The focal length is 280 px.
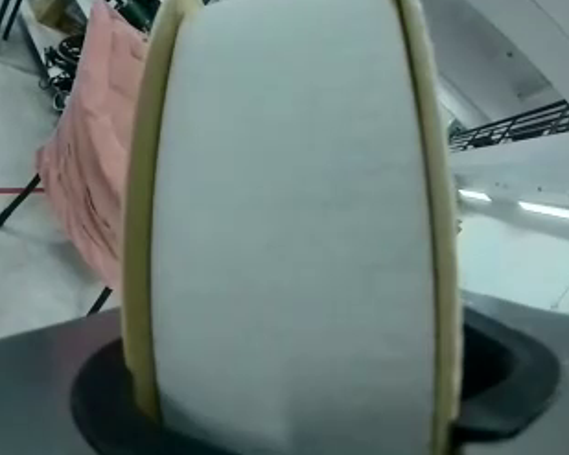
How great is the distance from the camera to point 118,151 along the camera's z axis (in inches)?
27.81

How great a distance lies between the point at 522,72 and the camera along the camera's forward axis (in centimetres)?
475.3

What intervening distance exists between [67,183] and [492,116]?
8396 mm

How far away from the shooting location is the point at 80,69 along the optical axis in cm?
61.0

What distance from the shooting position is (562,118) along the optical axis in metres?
2.495

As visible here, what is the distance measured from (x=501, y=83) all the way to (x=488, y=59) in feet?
2.450

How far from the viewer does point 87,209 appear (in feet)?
2.489

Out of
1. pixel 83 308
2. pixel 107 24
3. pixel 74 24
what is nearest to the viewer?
pixel 107 24

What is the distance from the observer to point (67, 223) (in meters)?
0.799

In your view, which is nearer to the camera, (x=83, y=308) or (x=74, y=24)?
(x=83, y=308)

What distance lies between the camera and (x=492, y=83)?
5.360 m

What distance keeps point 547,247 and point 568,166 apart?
4.714 feet

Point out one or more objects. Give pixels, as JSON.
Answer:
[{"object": "book", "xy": [286, 212]}]

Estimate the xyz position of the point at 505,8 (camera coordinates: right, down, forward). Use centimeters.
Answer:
(158.8, -149.0, 119.2)

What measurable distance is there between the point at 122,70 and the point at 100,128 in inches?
13.38

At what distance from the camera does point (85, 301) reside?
1.035m

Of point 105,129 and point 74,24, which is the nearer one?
point 105,129

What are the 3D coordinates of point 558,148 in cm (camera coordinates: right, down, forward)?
(310.2, -70.3, 218.2)
